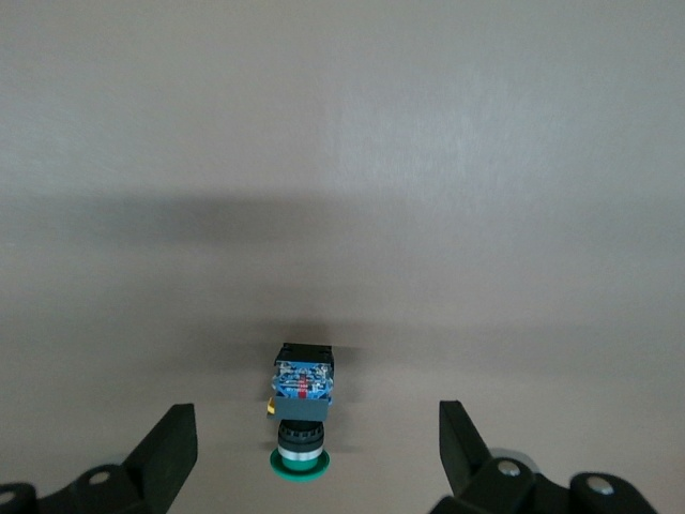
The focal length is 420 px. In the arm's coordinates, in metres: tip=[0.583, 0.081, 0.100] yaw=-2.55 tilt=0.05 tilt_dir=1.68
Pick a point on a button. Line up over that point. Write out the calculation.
Button: pixel (301, 411)
Spot straight below the gripper: (330, 325)
Offset right in the picture ≈ -0.016 m
Offset up in the picture ≈ -0.040 m
Picture right, in the arm's axes = (cos(yaw), sin(yaw)) = (cos(-2.55), sin(-2.55)) = (-0.830, -0.558)
Picture up, in the arm's axes = (-sin(yaw), cos(yaw)) = (0.558, -0.830)
Move = offset right * picture right + offset up * picture up = -0.016 * (-0.830, -0.558) + (-0.040) * (0.558, -0.830) = (-0.009, 0.042) m
New position = tip + move = (0.583, 0.081) + (-0.009, 0.042) = (0.574, 0.123) m
Length of the move = sqrt((-0.009)^2 + 0.042^2) = 0.043 m
Already lined up (within 0.02 m)? 0.043 >= 0.02, so no
